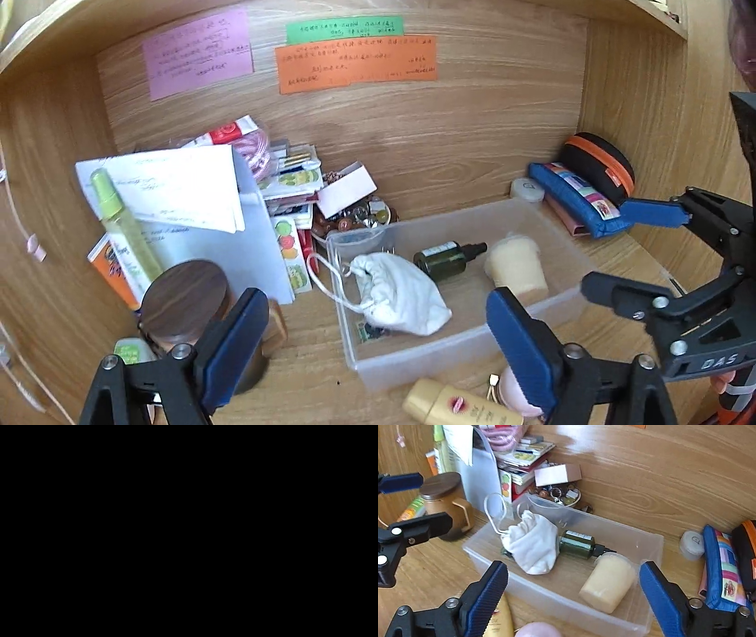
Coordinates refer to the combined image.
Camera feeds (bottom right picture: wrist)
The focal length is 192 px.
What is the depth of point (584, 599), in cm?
24.9
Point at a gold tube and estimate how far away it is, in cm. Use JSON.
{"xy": [498, 633], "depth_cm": 18.8}
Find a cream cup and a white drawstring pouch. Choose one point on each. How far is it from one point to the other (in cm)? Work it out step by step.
Cream cup: at (608, 585), depth ≈ 22.8 cm
White drawstring pouch: at (534, 546), depth ≈ 28.4 cm
Gap in the image plane ≈ 11.2 cm
Depth gap = 28.4 - 22.8 = 5.6 cm
Distance = sqrt(gap in the image plane^2 + depth gap^2) = sqrt(11.2^2 + 5.6^2) = 12.5 cm
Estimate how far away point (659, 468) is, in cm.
33.9
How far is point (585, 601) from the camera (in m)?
0.266
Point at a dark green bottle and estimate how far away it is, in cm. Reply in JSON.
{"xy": [579, 546], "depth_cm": 30.7}
